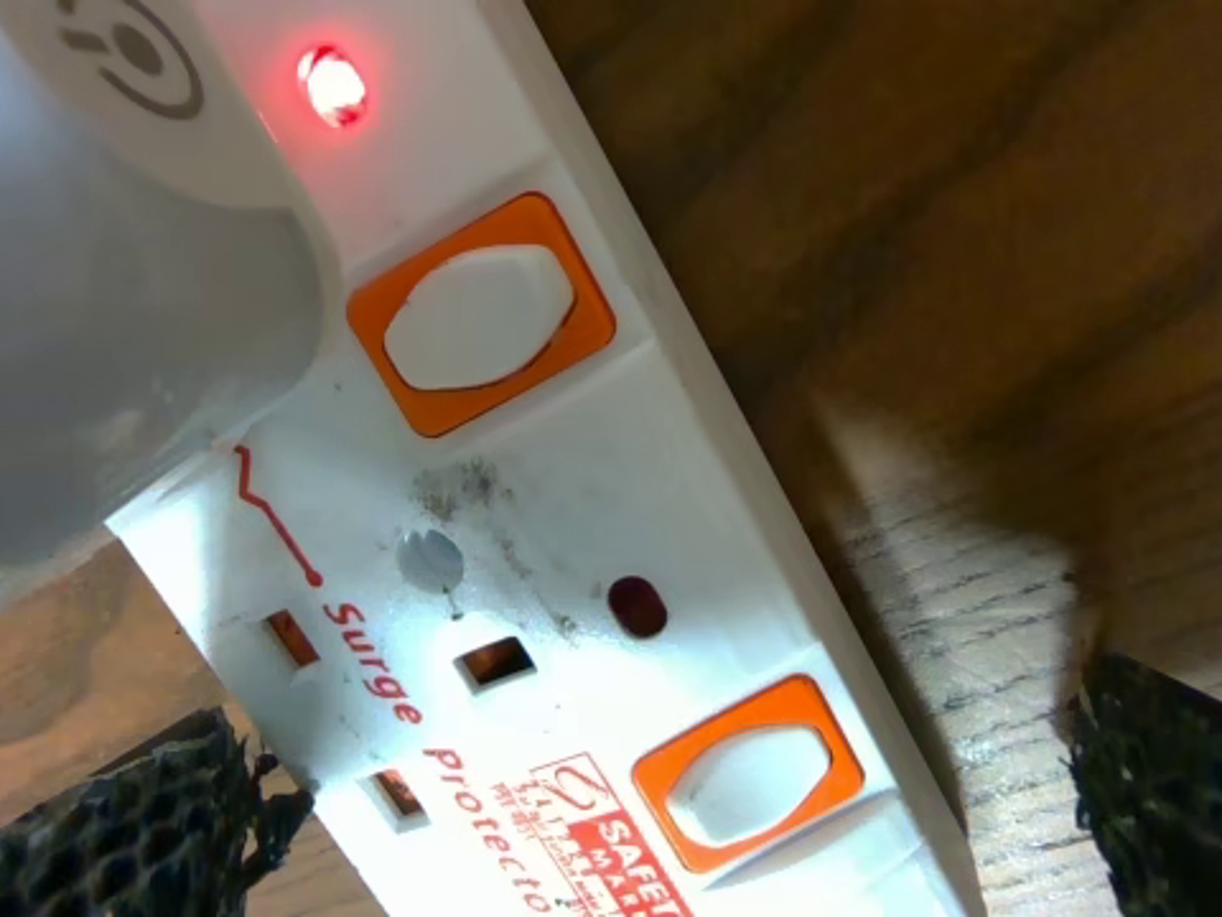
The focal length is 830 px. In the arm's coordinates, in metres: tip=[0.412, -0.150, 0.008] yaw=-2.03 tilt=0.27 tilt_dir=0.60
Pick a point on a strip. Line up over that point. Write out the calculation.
Strip: at (586, 587)
Going straight down, the gripper lands at: (628, 758)
Offset right in the image: about -0.003 m
Offset up in the image: about 0.026 m
Image right, in the arm's axes = (cos(yaw), sin(yaw)) = (cos(-2.03), sin(-2.03)) = (-0.443, -0.896)
Image up, in the arm's axes = (-sin(yaw), cos(yaw)) = (0.896, -0.443)
Move = offset right * image right + offset up * image up = -0.003 * (-0.443, -0.896) + 0.026 * (0.896, -0.443) = (0.025, -0.009) m
Goal = tip + move = (0.412, -0.150) + (0.025, -0.009) = (0.437, -0.159) m
Distance to move = sqrt(0.025^2 + (-0.009)^2) = 0.027 m
Already lined up (within 0.02 m)? 0.027 >= 0.02, so no
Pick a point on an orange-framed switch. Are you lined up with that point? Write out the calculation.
Orange-framed switch: at (482, 312)
Going straight down, the gripper lands at: (628, 758)
Offset right in the image: about -0.012 m
Offset up in the image: about 0.051 m
Image right, in the arm's axes = (cos(yaw), sin(yaw)) = (cos(-2.03), sin(-2.03)) = (-0.443, -0.896)
Image up, in the arm's axes = (-sin(yaw), cos(yaw)) = (0.896, -0.443)
Move = offset right * image right + offset up * image up = -0.012 * (-0.443, -0.896) + 0.051 * (0.896, -0.443) = (0.051, -0.012) m
Goal = tip + move = (0.412, -0.150) + (0.051, -0.012) = (0.463, -0.162) m
Distance to move = sqrt(0.051^2 + (-0.012)^2) = 0.052 m
Lined up (within 0.02 m)? 0.052 >= 0.02, so no
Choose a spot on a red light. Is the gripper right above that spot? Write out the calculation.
Red light: at (334, 82)
Going straight down, the gripper lands at: (628, 758)
Offset right in the image: about -0.023 m
Offset up in the image: about 0.070 m
Image right, in the arm's axes = (cos(yaw), sin(yaw)) = (cos(-2.03), sin(-2.03)) = (-0.443, -0.896)
Image up, in the arm's axes = (-sin(yaw), cos(yaw)) = (0.896, -0.443)
Move = offset right * image right + offset up * image up = -0.023 * (-0.443, -0.896) + 0.070 * (0.896, -0.443) = (0.073, -0.010) m
Goal = tip + move = (0.412, -0.150) + (0.073, -0.010) = (0.485, -0.160) m
Distance to move = sqrt(0.073^2 + (-0.010)^2) = 0.074 m
Lined up (within 0.02 m)? 0.074 >= 0.02, so no
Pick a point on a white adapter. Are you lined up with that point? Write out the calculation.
White adapter: at (1, 281)
Going straight down, the gripper lands at: (628, 758)
Offset right in the image: about -0.026 m
Offset up in the image: about 0.056 m
Image right, in the arm's axes = (cos(yaw), sin(yaw)) = (cos(-2.03), sin(-2.03)) = (-0.443, -0.896)
Image up, in the arm's axes = (-sin(yaw), cos(yaw)) = (0.896, -0.443)
Move = offset right * image right + offset up * image up = -0.026 * (-0.443, -0.896) + 0.056 * (0.896, -0.443) = (0.062, -0.002) m
Goal = tip + move = (0.412, -0.150) + (0.062, -0.002) = (0.474, -0.152) m
Distance to move = sqrt(0.062^2 + (-0.002)^2) = 0.062 m
Lined up (within 0.02 m)? 0.062 >= 0.02, so no
